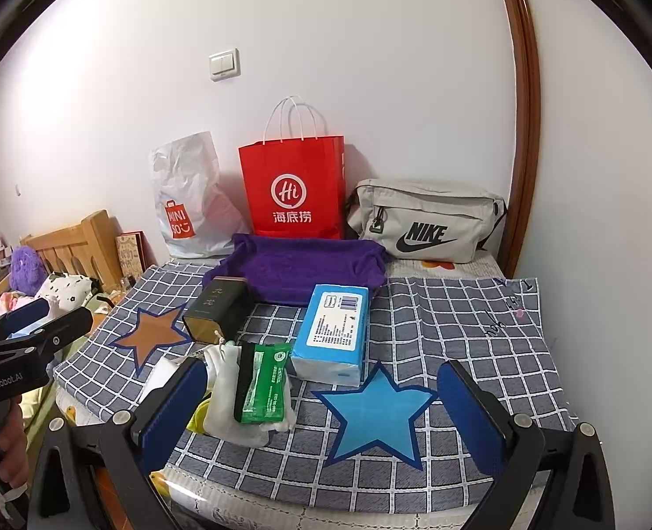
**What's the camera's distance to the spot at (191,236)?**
~61.8 cm.

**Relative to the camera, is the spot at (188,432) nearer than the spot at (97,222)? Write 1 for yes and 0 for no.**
1

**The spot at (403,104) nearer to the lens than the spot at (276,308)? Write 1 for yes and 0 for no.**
0

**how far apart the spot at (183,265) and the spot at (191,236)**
~9.0 cm.

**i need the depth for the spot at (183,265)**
~65.0 cm.

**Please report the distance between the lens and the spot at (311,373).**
~34.4 cm.

